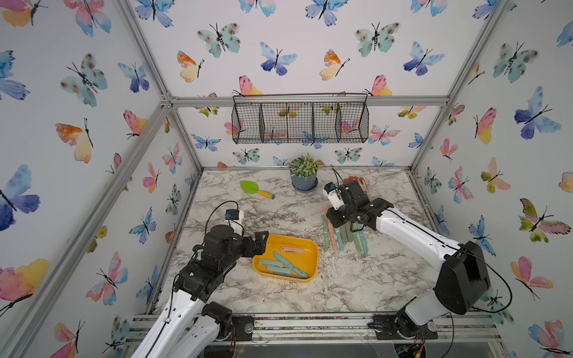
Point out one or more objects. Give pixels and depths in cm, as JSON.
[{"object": "potted green plant", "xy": [304, 169], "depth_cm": 101.2}, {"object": "green toy garden trowel", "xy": [251, 187], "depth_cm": 115.5}, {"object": "aluminium base rail", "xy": [269, 328], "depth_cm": 76.6}]
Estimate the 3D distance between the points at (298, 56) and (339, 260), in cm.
80.8
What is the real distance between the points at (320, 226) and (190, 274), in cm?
60.8
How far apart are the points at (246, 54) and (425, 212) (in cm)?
104.0
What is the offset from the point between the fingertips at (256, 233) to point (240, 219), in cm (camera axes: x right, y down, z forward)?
-2.9, -6.0, -9.1
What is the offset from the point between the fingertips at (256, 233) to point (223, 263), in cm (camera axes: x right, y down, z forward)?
-5.0, 4.0, -18.2
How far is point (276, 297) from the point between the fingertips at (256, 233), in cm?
26.4
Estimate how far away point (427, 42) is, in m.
0.810
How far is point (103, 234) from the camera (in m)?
0.673
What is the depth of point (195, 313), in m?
0.485
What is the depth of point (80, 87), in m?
0.608
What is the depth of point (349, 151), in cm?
121.8
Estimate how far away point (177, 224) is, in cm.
106.6
